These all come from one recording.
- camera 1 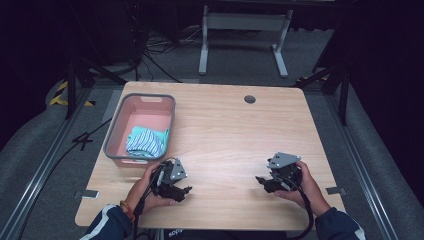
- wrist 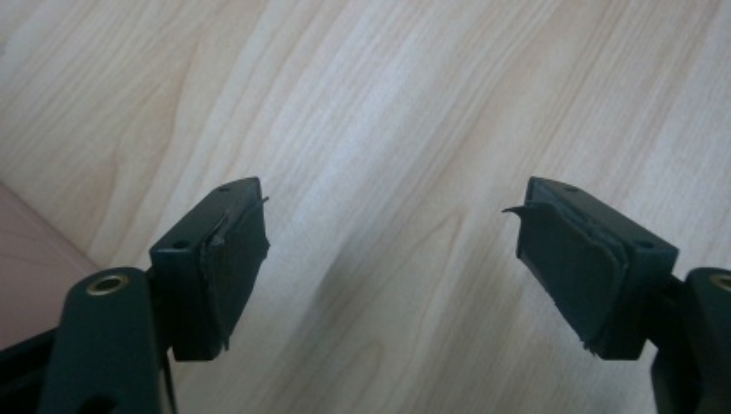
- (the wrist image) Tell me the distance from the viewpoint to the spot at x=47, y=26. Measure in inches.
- 7.3 inches
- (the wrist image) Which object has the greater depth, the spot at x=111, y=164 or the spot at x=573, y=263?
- the spot at x=111, y=164
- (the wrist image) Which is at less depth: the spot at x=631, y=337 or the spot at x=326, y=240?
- the spot at x=631, y=337
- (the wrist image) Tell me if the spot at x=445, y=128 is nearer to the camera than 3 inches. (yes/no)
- no
